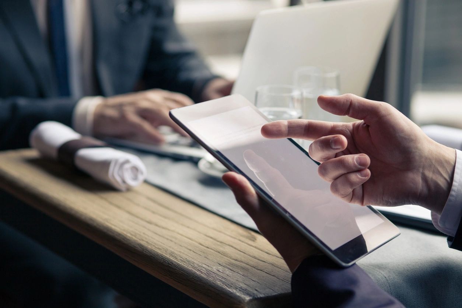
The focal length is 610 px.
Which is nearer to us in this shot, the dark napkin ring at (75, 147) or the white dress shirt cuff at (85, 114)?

dark napkin ring

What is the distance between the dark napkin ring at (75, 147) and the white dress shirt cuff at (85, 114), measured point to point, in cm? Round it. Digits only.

21

